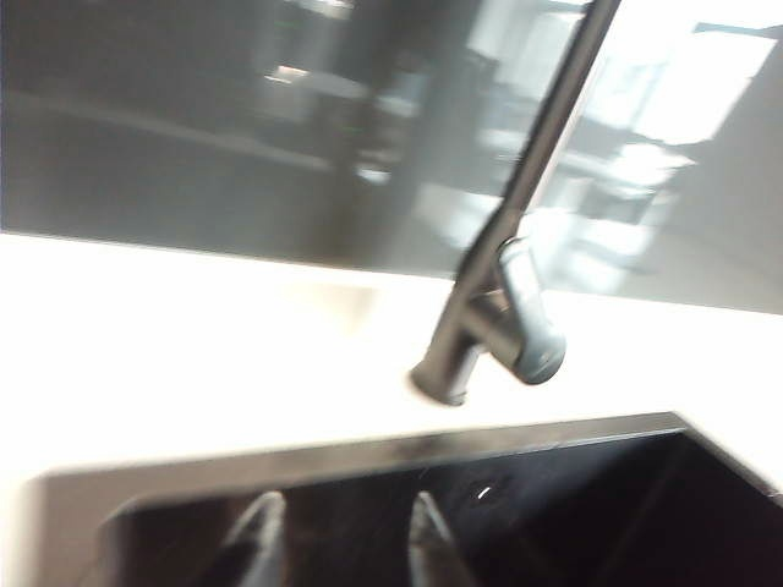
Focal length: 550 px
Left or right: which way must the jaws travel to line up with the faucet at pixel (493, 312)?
Right

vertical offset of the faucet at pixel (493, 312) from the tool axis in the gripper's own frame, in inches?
3.8in down

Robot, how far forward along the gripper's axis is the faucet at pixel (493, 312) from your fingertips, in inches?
Roughly 9.2in

